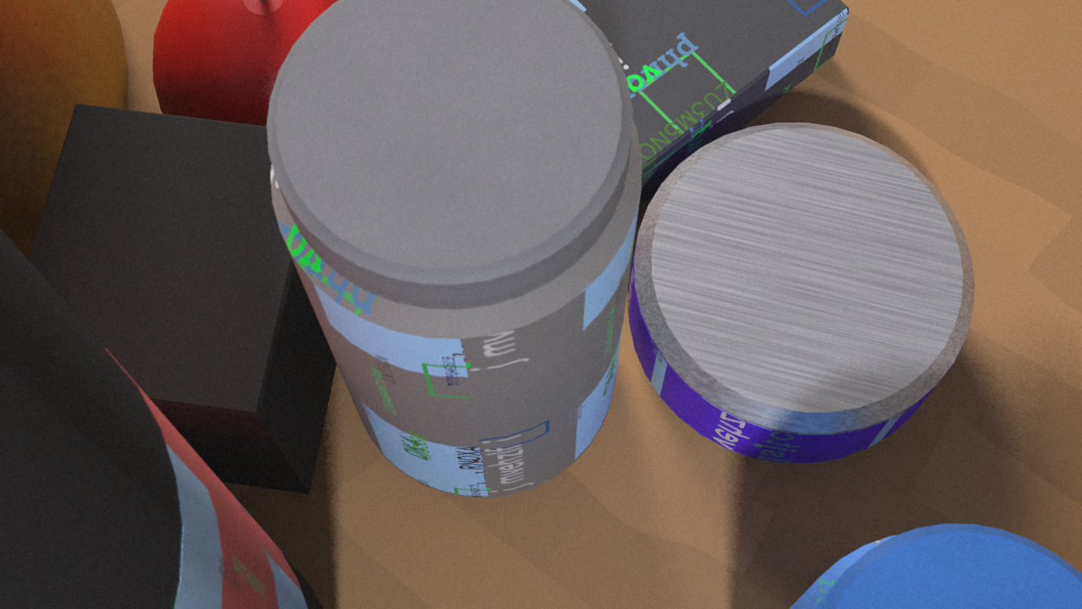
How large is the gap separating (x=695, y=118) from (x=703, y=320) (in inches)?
2.46

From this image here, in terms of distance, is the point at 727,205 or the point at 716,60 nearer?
the point at 727,205

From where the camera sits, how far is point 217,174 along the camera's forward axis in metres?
0.311

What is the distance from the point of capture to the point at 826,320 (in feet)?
1.088

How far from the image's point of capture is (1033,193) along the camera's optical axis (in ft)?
1.258

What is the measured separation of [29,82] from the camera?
0.326 metres

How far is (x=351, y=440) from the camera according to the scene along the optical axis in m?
0.357

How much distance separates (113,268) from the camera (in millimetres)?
303

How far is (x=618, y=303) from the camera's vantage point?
0.910ft

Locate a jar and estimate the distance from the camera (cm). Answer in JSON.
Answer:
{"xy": [462, 226], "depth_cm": 22.6}

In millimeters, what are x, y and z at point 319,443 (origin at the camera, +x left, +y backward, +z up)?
(58, -356, -36)

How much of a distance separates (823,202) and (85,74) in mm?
195

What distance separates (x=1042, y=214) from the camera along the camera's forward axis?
1.249ft

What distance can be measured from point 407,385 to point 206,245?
0.219 feet

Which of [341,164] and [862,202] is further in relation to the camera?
[862,202]

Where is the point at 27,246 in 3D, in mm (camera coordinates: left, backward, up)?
(134, -355, 15)

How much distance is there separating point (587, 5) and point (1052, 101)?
5.45 inches

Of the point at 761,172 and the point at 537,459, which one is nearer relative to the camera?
the point at 537,459
